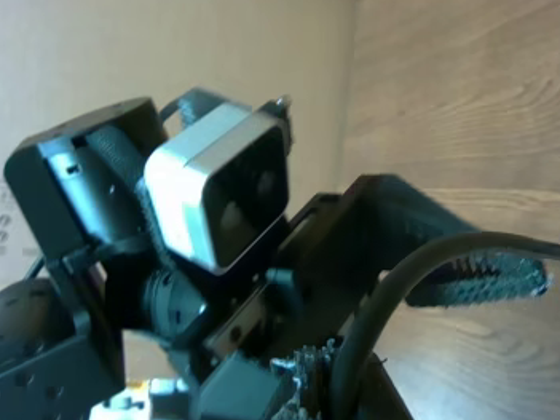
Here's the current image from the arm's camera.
Prompt: Which has the larger distance to the camera, the spot at column 126, row 170 or the spot at column 449, row 134?
Response: Of the two, the spot at column 126, row 170 and the spot at column 449, row 134, the farther is the spot at column 449, row 134.

Prompt: What distance is the spot at column 211, row 224 from the camera at? [cm]
Response: The range from the camera to the spot at column 211, row 224 is 16.3 centimetres.

Prompt: What's the as-the-crow-flies distance from the spot at column 382, row 51 to the spot at column 126, row 170? [cm]
Response: Between the spot at column 382, row 51 and the spot at column 126, row 170, the distance is 74.1 centimetres.

